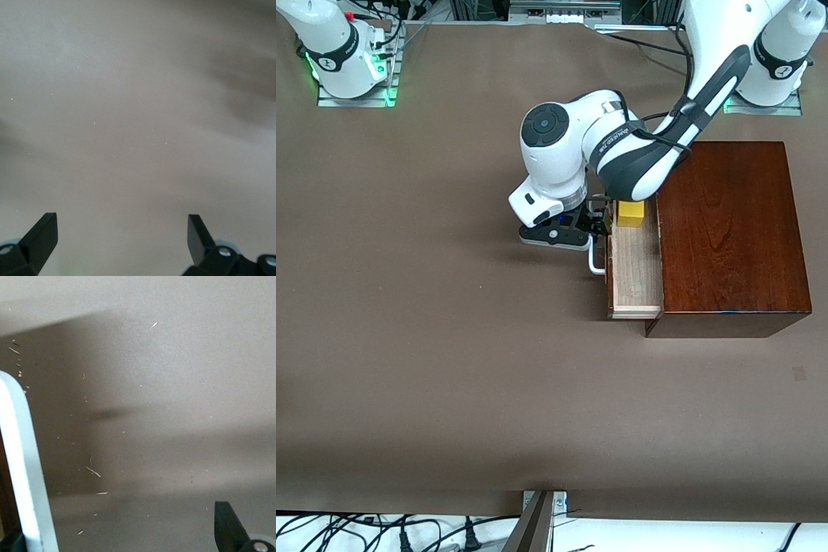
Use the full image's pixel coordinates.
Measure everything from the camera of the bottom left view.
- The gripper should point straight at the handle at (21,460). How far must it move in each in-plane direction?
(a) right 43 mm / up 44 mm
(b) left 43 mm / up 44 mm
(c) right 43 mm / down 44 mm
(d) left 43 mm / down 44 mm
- (b) left 43 mm / up 44 mm
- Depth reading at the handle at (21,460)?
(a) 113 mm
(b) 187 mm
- (a) 113 mm
